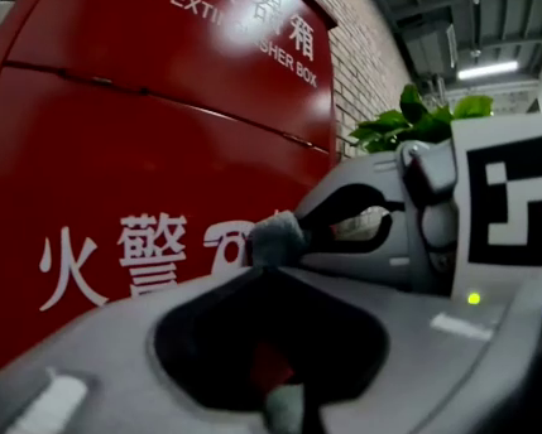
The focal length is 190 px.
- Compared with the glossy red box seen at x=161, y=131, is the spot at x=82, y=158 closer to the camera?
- Yes
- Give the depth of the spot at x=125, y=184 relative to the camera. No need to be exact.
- 0.09 m
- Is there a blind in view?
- No
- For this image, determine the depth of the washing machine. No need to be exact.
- No washing machine in view
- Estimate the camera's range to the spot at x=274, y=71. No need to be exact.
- 0.15 m
